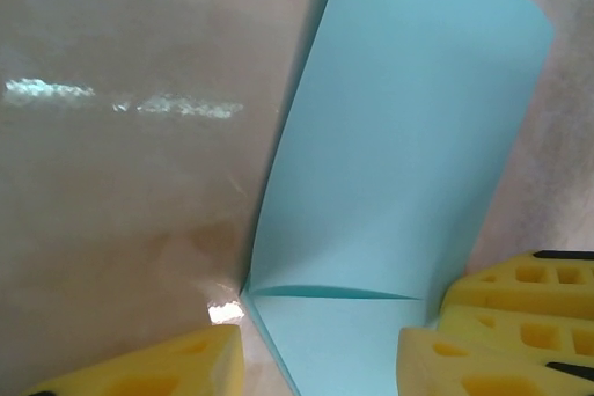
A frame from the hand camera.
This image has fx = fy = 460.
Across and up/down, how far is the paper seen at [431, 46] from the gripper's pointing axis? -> 2.9 cm right, 5.1 cm up.
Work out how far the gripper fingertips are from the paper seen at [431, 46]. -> About 8.1 cm.
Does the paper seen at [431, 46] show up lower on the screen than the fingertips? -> No.
